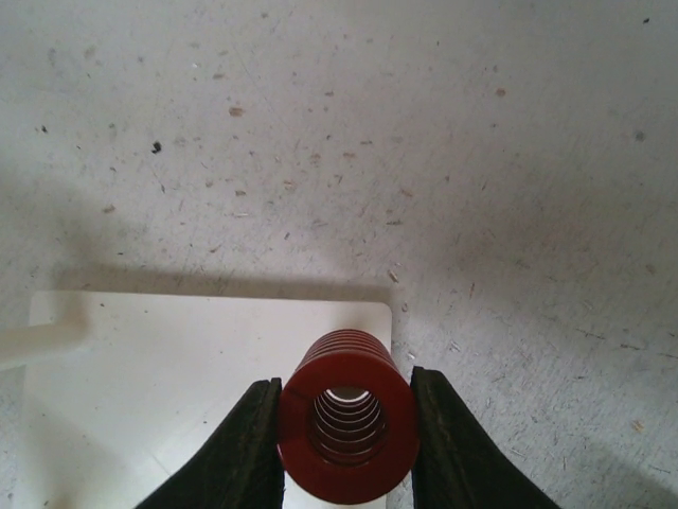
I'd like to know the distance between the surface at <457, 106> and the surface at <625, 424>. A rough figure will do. 17 centimetres
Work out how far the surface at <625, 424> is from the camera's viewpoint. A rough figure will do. 19 centimetres
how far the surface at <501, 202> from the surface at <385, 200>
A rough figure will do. 6 centimetres
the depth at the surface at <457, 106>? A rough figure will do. 20 centimetres
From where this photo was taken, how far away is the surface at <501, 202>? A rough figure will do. 20 centimetres
